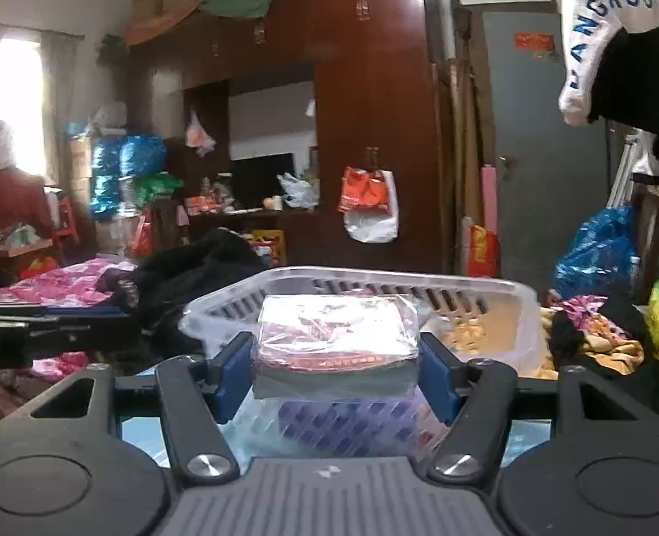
- Determine whether point 62,147 is positioned farther from the camera than point 395,159. Return JSON.
- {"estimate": true}
- Determine whether point 171,22 is positioned farther from the camera than point 398,231. Return JSON.
- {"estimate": true}
- Distance of point 540,207 from the lens, in meters? Return JSON.
- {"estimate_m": 2.39}
- Could you tell me how far apart point 398,231 and point 528,218 really are, in meters? Return JSON.
- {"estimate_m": 0.84}
- From where this photo was taken, how far away is point 528,218, in meters? Return JSON.
- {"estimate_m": 2.44}
